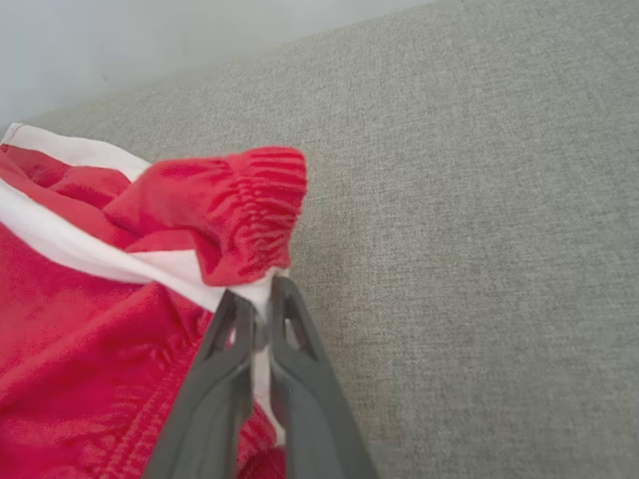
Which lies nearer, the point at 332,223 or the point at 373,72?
the point at 332,223

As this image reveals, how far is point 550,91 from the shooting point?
176mm

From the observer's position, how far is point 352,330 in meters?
0.137

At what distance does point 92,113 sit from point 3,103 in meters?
0.327

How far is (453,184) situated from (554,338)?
0.060 meters

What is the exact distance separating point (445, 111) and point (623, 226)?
7.6 cm

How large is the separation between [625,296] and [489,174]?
0.180 ft

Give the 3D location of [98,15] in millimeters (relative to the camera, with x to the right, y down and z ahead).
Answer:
(-212, -216, 416)

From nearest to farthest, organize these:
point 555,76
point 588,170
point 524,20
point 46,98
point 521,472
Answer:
point 521,472
point 588,170
point 555,76
point 524,20
point 46,98

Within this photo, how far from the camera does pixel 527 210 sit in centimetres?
14.7

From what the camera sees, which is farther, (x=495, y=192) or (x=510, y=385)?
(x=495, y=192)

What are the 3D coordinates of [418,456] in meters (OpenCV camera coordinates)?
(0.024, 0.053, 0.114)

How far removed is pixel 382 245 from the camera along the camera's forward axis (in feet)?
0.498

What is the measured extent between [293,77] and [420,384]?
0.171 metres

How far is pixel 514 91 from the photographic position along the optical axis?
18.2cm

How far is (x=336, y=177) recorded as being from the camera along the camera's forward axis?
0.176 meters

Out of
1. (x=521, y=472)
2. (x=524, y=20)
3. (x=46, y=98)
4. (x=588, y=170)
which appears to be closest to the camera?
(x=521, y=472)

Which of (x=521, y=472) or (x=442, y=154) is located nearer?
(x=521, y=472)

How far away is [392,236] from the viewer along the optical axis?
6.03 inches

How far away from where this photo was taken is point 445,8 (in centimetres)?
24.2

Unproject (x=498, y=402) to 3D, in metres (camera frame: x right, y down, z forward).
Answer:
(0.044, 0.040, 0.116)

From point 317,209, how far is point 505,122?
0.246 ft

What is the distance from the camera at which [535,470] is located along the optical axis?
0.107m
